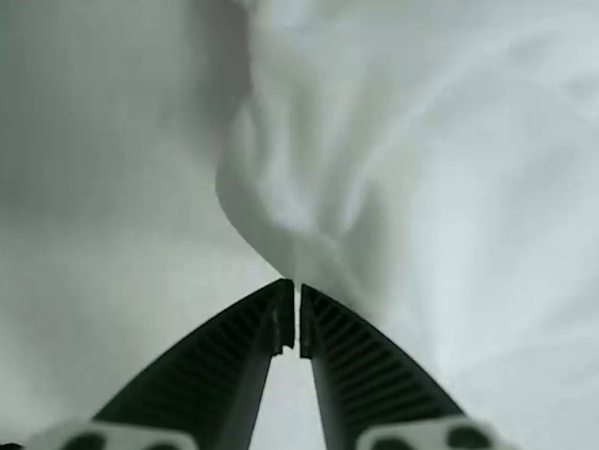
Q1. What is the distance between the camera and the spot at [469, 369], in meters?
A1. Approximately 0.154m.

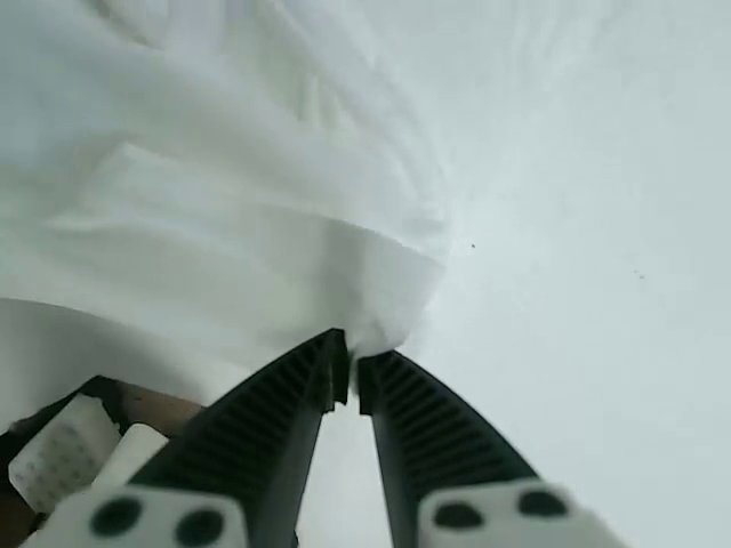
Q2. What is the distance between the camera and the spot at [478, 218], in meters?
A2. Approximately 0.164m.

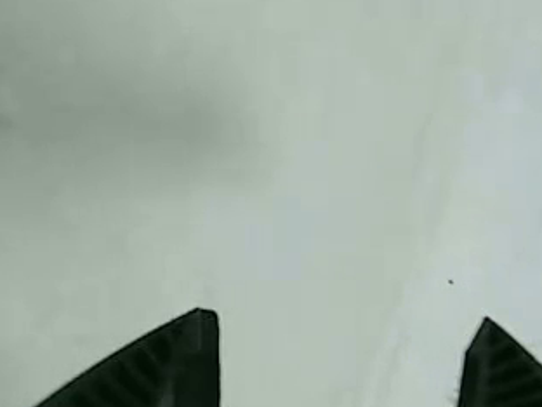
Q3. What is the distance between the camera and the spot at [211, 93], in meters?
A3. Approximately 0.173m.

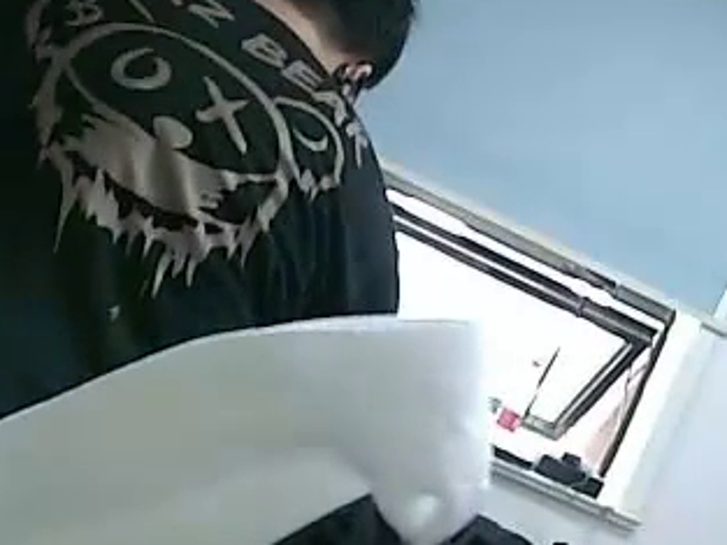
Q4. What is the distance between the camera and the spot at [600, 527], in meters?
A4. Approximately 2.452m.

